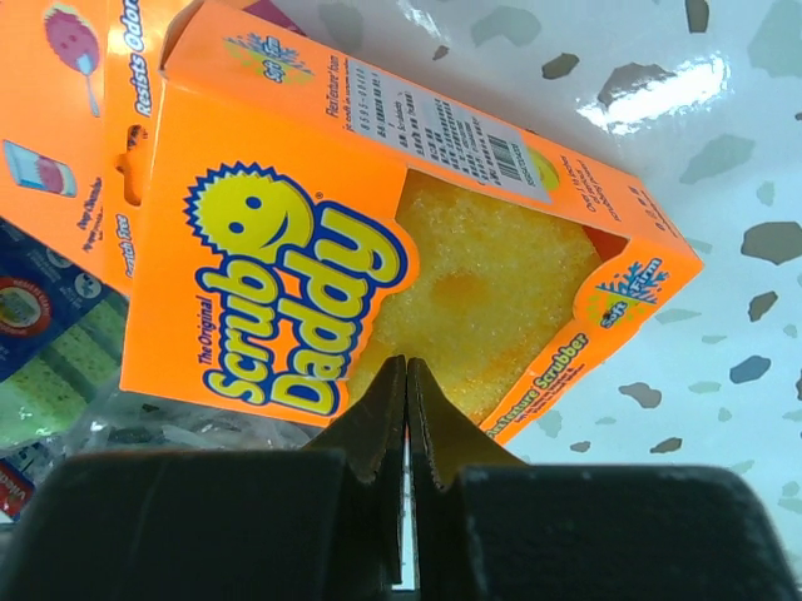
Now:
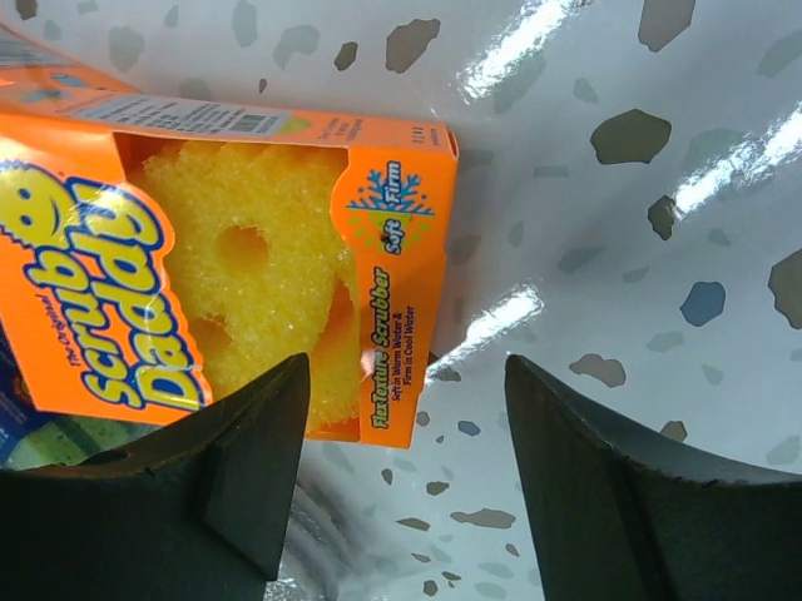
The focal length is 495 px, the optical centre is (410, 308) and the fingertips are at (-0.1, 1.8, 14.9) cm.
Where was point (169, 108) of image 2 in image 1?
[415, 109]
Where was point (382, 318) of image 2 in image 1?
[556, 369]
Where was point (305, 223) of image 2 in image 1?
[540, 286]
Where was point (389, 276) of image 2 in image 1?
[587, 342]
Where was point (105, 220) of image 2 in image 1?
[341, 249]
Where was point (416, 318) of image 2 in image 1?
[580, 372]
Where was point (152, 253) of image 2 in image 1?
[377, 289]
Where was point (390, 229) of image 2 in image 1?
[615, 309]
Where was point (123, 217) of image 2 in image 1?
[366, 251]
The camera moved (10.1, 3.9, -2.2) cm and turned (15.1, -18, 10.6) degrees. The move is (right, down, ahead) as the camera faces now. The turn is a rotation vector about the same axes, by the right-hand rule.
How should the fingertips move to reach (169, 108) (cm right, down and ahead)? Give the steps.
In image 1: (415, 109)
Lens distortion: small
Without the rotation = (415, 109) rotated by (-15.1, 18, -10.6) degrees = (546, 232)
Disparity in x = 546 − 169 = 377 px
Pixels from centre = 546 − 410 = 136 px
Depth = (focal length × move right − pixels from centre × move ahead) ÷ disparity = (495 × 10.1 − 136 × (-2.2)) ÷ 377 = (4999.5 − (-299.2)) ÷ 377 = 5298.7 ÷ 377 = 14.1 cm
Right of the camera ≈ -7.0 cm
Down from the camera ≈ -5.8 cm
Offset = (right, down, depth) − fingertips = (-7.0, -5.8, 14.1) − (-0.1, 1.8, 14.9) = (-6.9, -7.6, -0.8) cm
Would the fingertips close on that exact spot? no
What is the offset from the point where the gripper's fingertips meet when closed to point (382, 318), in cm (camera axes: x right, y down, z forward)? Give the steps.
In image 1: (556, 369)
Lens distortion: small
Without the rotation = (556, 369) rotated by (-15.1, 18, -10.6) degrees = (794, 480)
Disparity in x = 794 − 382 = 412 px
Pixels from centre = 794 − 410 = 384 px
Depth = (focal length × move right − pixels from centre × move ahead) ÷ disparity = (495 × 10.1 − 384 × (-2.2)) ÷ 412 = (4999.5 − (-844.8)) ÷ 412 = 5844.3 ÷ 412 = 14.2 cm
Right of the camera = (x − centre x) × depth ÷ focal length = (382 − 410) × 14.2 ÷ 495 = -0.8 cm
Down from the camera = (y − centre y) × depth ÷ focal length = (318 − 308) × 14.2 ÷ 495 = 0.3 cm
Offset = (right, down, depth) − fingertips = (-0.8, 0.3, 14.2) − (-0.1, 1.8, 14.9) = (-0.7, -1.5, -0.7) cm
Would the fingertips close on that exact spot? maybe
